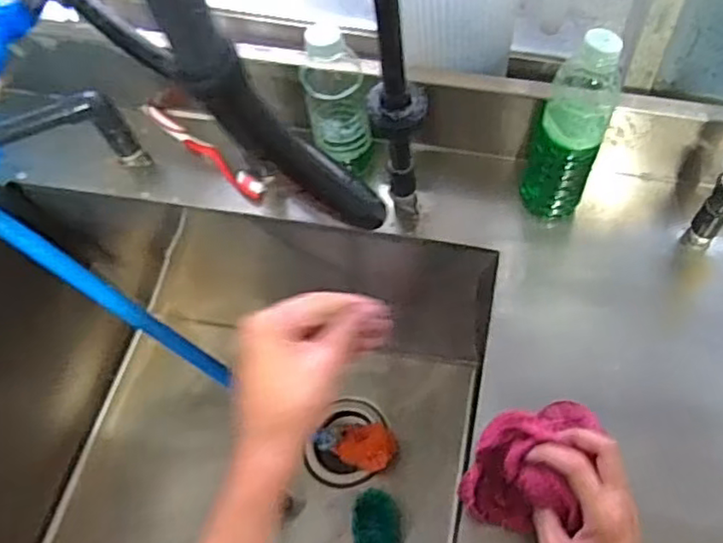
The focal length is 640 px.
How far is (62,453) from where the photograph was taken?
36.64 inches

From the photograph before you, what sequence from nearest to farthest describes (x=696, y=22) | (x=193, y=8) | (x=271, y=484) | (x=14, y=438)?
1. (x=193, y=8)
2. (x=271, y=484)
3. (x=696, y=22)
4. (x=14, y=438)

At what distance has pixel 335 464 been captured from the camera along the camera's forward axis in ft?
2.956

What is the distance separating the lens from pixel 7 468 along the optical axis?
87.8cm

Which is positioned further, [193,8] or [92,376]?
[92,376]

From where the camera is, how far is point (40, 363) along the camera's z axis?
2.984 feet

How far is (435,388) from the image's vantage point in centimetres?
94.5

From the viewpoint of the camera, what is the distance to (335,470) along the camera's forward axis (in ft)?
2.948

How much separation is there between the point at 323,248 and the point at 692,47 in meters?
0.652

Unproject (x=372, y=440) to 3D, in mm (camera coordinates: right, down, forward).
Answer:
(23, 218, 863)

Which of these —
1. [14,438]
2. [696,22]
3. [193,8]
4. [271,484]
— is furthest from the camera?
[14,438]

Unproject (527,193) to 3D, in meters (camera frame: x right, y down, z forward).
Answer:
(0.173, -0.082, 0.633)

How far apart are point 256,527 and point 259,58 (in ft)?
1.428

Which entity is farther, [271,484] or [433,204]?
[433,204]

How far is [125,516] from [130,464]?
0.066 meters

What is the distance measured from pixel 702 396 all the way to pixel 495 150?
32.3cm

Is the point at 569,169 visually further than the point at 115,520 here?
No

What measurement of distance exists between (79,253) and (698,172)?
71.6cm

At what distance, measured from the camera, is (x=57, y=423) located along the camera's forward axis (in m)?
0.926

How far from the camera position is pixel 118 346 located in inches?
38.75

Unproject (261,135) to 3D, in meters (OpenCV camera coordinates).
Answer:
(-0.042, -0.063, 0.296)

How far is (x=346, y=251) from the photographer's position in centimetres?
106.8

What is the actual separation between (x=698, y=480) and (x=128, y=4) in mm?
836
